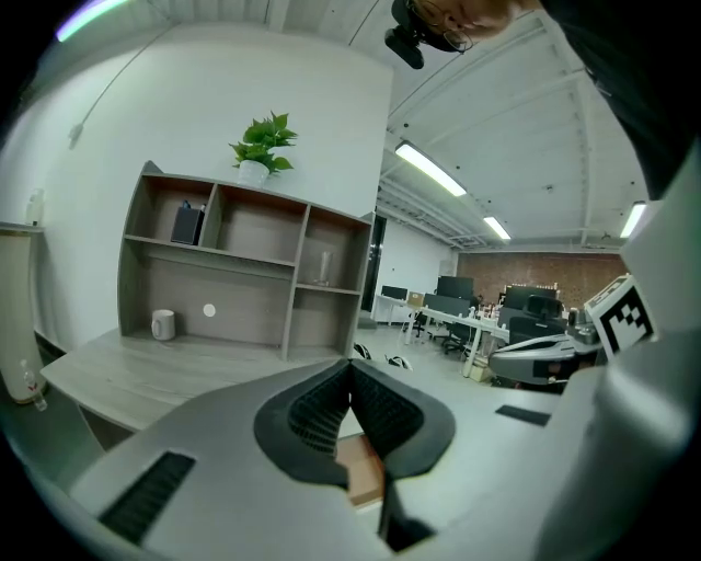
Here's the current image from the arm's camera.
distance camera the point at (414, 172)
Estimated at 2.289 metres.

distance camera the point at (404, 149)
Estimated at 1.395 metres.

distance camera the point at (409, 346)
Estimated at 2.856 metres.

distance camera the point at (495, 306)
Estimated at 1.761 metres.

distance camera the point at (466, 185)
Estimated at 2.258 metres.

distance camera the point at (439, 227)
Estimated at 4.079 metres.

